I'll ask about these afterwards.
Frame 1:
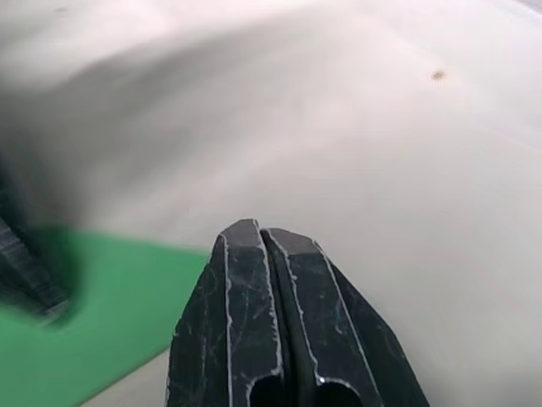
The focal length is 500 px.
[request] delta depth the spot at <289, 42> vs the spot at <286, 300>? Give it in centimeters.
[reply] 9.2cm behind.
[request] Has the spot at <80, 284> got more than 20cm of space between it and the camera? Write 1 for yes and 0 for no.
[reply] 0
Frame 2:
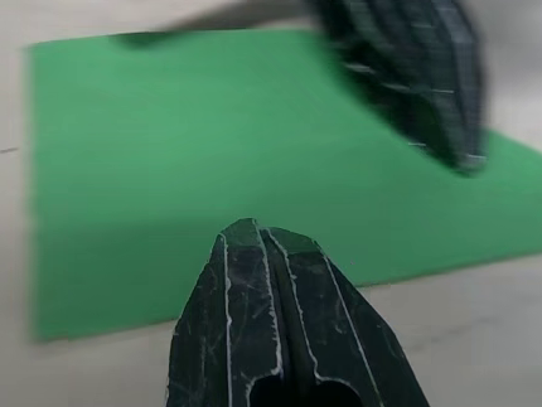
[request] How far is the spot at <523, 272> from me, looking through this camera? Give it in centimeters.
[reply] The camera is 11.2cm from the spot at <523, 272>.
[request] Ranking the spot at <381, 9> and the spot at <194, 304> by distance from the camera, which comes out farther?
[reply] The spot at <381, 9> is more distant.
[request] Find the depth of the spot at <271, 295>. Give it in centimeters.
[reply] Looks like 7.0cm.
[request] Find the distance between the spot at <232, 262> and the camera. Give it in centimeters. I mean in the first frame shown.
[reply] Estimated at 7.6cm.
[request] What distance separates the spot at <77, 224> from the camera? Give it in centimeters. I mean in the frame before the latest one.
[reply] The camera is 11.5cm from the spot at <77, 224>.
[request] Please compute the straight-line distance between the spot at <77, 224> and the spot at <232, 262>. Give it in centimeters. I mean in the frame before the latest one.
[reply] 5.6cm or so.
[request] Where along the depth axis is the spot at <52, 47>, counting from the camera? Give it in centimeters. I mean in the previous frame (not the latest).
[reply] Roughly 15.6cm from the viewpoint.
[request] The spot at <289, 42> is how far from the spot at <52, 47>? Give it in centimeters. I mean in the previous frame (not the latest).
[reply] Looks like 7.9cm.
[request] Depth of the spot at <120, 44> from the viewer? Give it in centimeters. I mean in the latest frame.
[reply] Somewhere near 12.9cm.
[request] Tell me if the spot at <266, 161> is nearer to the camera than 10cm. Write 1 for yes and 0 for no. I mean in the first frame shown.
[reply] 0
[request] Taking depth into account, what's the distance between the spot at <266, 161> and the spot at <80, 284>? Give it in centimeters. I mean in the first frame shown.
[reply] Around 5.5cm.
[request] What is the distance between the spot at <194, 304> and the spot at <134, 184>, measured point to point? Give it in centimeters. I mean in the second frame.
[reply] Roughly 5.0cm.
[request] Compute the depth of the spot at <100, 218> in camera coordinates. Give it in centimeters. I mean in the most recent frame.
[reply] That's 10.7cm.
